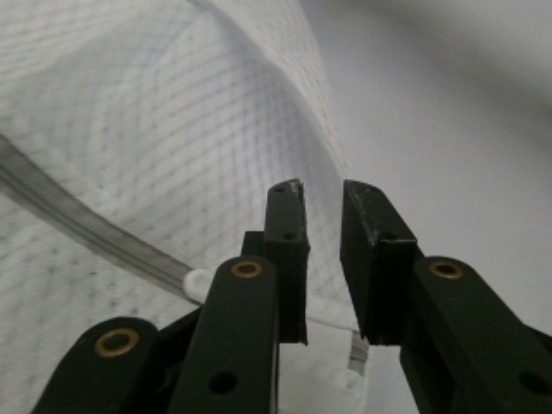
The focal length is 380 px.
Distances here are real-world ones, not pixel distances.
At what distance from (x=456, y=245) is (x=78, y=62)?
0.614 ft

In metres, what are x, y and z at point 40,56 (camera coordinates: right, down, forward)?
(-0.082, -0.053, 0.132)

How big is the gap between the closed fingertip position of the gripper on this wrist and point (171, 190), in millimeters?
52

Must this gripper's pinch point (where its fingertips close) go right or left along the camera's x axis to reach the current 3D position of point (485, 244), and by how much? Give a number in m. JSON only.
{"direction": "right", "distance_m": 0.101}

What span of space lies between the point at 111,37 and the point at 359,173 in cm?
12.3

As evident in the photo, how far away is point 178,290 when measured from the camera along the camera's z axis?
115 millimetres

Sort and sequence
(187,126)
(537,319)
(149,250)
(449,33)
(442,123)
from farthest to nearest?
(449,33) > (442,123) > (537,319) > (187,126) > (149,250)

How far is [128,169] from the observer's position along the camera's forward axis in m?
0.127

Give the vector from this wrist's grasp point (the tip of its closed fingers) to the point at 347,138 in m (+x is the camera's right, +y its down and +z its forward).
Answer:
(0.024, -0.037, 0.081)

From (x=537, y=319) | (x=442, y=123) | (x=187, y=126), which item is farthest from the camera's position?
(x=442, y=123)

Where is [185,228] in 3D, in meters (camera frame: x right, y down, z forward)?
(-0.030, 0.007, 0.124)

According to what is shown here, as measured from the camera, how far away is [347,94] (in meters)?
0.207

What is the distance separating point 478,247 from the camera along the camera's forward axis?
0.196m

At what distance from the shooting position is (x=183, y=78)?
15.1 centimetres

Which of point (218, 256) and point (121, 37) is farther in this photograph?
point (121, 37)

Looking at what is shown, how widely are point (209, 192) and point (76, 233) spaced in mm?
44

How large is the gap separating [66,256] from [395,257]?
3.48 inches

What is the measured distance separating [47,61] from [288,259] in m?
0.116

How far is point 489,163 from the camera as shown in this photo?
0.747ft

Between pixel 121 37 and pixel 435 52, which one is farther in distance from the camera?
pixel 435 52

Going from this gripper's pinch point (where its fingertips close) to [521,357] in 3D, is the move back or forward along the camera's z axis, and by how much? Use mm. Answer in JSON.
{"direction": "back", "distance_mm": 63}

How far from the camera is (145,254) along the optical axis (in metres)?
0.115

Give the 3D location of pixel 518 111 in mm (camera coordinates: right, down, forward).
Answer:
(175, -69, 265)

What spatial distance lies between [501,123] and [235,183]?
207mm

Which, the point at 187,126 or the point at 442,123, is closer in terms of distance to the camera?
the point at 187,126

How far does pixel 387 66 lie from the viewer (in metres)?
0.231

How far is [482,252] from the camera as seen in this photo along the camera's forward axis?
0.195 metres
